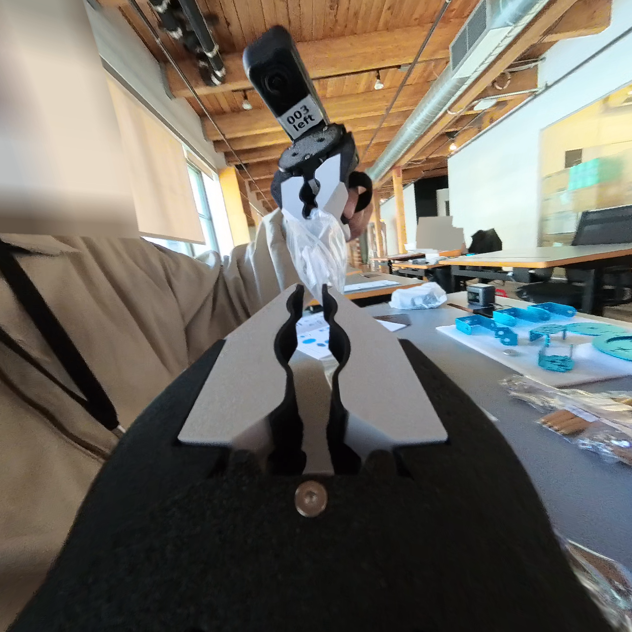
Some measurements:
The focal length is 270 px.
Depth estimate for the surface at (119, 266), please.
a: 0.038 m
b: 0.078 m
c: 0.329 m
d: 0.160 m
c: 0.329 m
closest to cam between the surface at (604, 363) and the surface at (338, 314)?
a: the surface at (338, 314)
b: the surface at (604, 363)
a: the surface at (338, 314)
Give me the depth of the surface at (145, 180).
a: 5.995 m
b: 2.609 m
c: 1.721 m
d: 3.955 m
b: 2.609 m
Find the depth of the surface at (212, 161).
a: 2.235 m
b: 4.680 m
c: 1.068 m
d: 0.510 m
b: 4.680 m
Need the closer of the surface at (175, 152) and the surface at (354, 157) to the camera.
a: the surface at (354, 157)
b: the surface at (175, 152)
a: the surface at (354, 157)
What's the spatial distance between the surface at (119, 266) and the surface at (145, 180)?
a: 1.612 m
b: 0.873 m
c: 2.978 m
d: 0.472 m
c: 2.978 m
